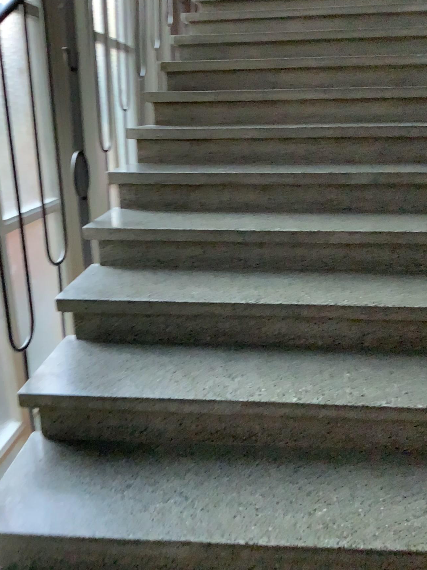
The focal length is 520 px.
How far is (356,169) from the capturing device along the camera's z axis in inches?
82.8

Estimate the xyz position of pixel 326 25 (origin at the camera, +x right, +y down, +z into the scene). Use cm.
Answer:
(69, -159, 317)

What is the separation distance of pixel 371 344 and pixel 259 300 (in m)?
0.37

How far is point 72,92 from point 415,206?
158cm

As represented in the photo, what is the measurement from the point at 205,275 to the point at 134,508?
2.79ft

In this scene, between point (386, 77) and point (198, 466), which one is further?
point (386, 77)

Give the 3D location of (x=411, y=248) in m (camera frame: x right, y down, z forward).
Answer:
(0.70, -0.13, 1.85)

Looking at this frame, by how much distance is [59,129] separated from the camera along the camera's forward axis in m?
2.55

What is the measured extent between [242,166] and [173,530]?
1482mm

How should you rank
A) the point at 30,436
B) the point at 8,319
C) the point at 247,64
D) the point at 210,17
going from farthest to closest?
the point at 210,17 → the point at 247,64 → the point at 8,319 → the point at 30,436

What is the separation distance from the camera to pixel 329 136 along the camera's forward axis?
2.33 metres

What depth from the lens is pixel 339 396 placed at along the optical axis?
4.59ft

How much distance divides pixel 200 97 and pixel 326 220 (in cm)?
119

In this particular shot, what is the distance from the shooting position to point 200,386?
4.75 ft

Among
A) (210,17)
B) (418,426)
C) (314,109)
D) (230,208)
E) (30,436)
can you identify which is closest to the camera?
(418,426)

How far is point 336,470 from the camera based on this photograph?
136 cm

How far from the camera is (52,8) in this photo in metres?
2.43

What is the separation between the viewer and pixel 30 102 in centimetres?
255

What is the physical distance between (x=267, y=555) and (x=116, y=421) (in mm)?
518

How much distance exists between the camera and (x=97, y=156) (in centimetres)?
234

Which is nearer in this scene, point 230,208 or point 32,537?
point 32,537

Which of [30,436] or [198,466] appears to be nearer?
[198,466]

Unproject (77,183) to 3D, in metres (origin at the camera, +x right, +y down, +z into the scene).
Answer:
(-0.62, -0.46, 2.39)
